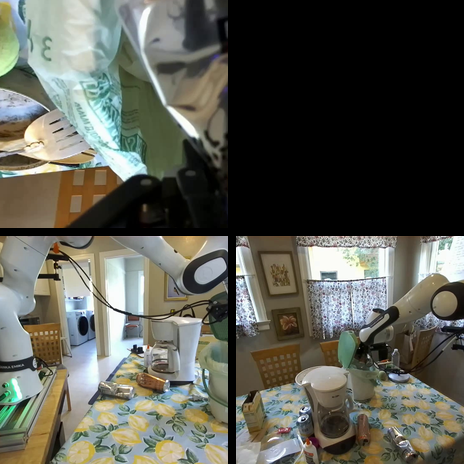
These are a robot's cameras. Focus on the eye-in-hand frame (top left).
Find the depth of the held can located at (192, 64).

Approximately 11.6 cm.

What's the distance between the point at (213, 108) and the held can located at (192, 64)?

Around 1.9 cm, point to point.

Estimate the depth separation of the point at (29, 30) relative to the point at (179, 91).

I'd say 5.6 cm.

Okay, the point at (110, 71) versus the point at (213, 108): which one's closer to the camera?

It's the point at (213, 108).

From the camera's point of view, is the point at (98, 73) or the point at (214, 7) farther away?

My answer is the point at (98, 73).

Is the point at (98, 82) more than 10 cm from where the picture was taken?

yes

